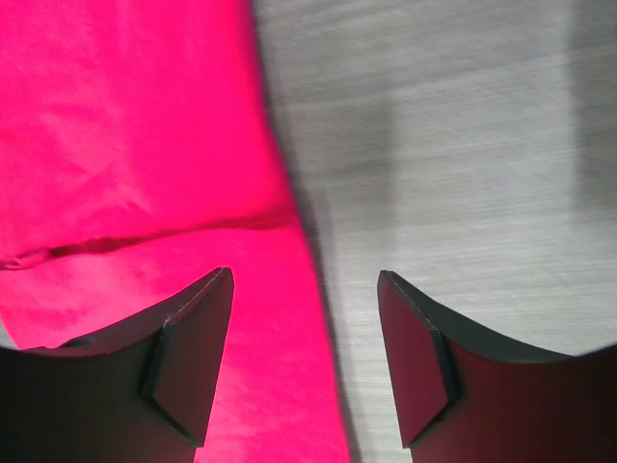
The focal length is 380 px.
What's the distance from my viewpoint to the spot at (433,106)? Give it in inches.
Roughly 6.8 in from the viewpoint.
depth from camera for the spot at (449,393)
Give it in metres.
It's roughly 0.073 m from the lens.
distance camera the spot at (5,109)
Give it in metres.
The spot at (5,109) sits about 0.219 m away.
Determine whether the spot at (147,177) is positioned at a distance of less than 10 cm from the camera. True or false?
False.
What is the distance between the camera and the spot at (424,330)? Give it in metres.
Approximately 0.089 m.
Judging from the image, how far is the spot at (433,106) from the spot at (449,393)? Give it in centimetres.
My estimate is 13.6 cm.
